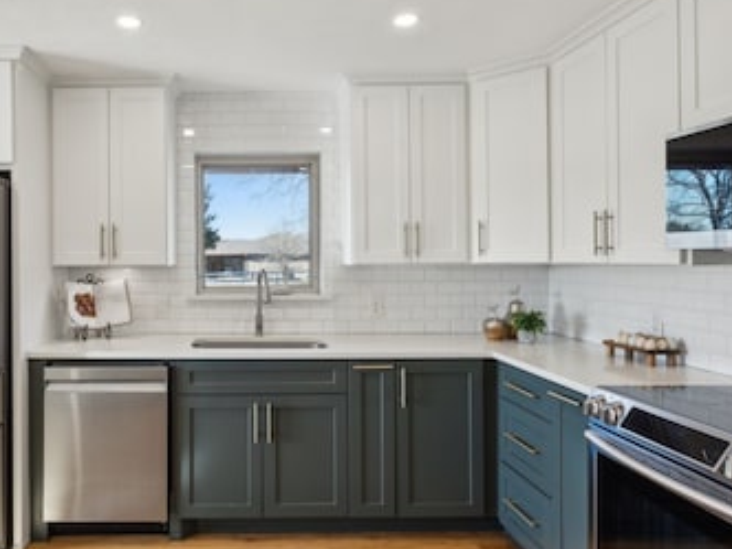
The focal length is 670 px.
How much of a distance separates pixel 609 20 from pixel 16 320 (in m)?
2.91

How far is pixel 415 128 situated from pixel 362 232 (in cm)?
63

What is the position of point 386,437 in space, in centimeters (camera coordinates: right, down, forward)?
(8, 79, 331)

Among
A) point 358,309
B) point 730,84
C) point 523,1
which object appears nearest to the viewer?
point 730,84

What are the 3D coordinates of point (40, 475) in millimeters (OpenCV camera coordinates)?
(-1569, 972, 3006)

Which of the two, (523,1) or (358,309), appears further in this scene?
(358,309)

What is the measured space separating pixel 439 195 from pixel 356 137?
547mm

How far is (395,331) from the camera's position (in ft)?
13.2

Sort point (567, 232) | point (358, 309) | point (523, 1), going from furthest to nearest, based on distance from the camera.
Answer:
1. point (358, 309)
2. point (567, 232)
3. point (523, 1)

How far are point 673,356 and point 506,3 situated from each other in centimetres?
158

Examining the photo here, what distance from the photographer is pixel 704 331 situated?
2.94 meters

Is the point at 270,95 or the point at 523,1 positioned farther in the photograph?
the point at 270,95

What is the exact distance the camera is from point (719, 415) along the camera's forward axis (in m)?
2.06

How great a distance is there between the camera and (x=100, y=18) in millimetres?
2581

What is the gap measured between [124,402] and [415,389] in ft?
4.61

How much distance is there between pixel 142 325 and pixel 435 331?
172cm

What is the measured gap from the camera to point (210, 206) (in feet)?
12.7

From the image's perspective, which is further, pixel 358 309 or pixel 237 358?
pixel 358 309

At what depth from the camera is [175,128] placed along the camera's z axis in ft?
12.1

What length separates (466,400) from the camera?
3.36 metres

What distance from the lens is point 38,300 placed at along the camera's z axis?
3.17 meters

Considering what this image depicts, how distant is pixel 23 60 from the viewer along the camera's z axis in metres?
2.91

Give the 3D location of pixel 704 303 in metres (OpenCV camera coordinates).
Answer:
(1.31, 0.11, 2.94)
